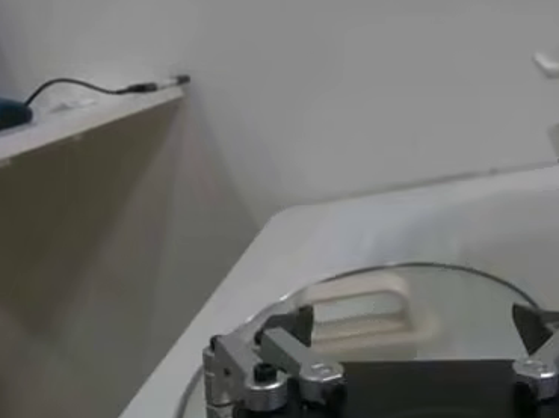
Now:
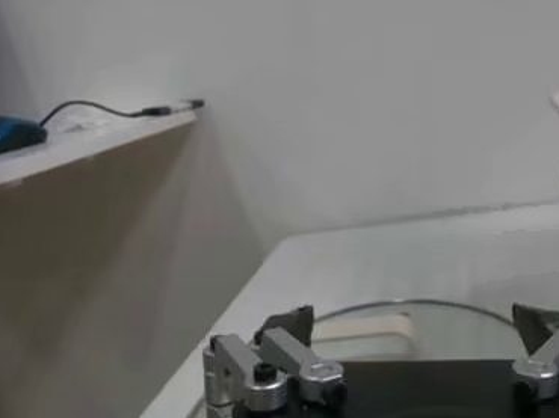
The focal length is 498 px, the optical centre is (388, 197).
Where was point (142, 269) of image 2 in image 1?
[136, 246]
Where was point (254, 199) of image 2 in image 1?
[244, 173]
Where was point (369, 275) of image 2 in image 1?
[362, 241]
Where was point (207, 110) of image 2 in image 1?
[194, 86]
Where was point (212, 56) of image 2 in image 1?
[194, 29]
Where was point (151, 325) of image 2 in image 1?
[148, 301]
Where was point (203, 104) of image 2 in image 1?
[189, 80]
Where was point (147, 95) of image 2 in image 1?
[130, 70]
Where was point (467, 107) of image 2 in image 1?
[453, 73]
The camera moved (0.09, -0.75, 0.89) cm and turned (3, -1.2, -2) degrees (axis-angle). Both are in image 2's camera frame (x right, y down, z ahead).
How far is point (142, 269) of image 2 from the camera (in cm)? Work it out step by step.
In image 1: (136, 246)
Lens distortion: small
Corrected for the turn = (136, 246) rotated by (-3, 1.2, 2) degrees = (145, 263)
Parallax in y = 263 - 269 = -6 px, too small to triangulate
Estimated depth ≈ 81.0 cm
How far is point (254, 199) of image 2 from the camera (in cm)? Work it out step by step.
In image 1: (244, 173)
Lens distortion: small
Corrected for the turn = (244, 173) rotated by (-3, 1.2, 2) degrees = (256, 194)
Parallax in y = 194 - 199 = -5 px, too small to triangulate
Estimated depth ≈ 75.0 cm
